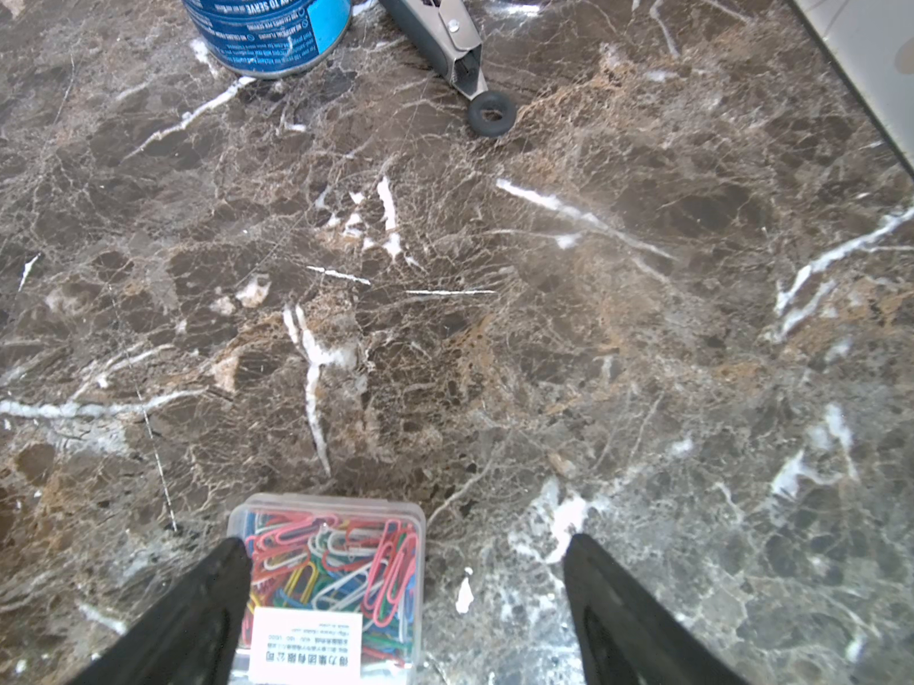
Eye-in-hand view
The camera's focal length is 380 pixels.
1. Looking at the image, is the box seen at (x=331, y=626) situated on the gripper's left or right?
left
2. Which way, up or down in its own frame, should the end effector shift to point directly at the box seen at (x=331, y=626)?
down
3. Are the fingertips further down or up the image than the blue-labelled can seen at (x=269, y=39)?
down
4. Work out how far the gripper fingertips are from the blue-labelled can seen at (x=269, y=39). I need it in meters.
around 0.214m
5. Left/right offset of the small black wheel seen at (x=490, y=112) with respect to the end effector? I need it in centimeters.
right by 3.9cm
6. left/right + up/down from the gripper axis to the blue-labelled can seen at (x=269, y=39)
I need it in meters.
left by 0.067m, up by 0.126m
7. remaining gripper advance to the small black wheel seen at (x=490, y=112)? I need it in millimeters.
around 152mm
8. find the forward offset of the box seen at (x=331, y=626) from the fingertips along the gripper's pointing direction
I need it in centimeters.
around 0.9cm
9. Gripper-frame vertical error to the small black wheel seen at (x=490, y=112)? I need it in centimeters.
up by 9.7cm
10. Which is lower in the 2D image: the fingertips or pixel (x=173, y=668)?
pixel (x=173, y=668)
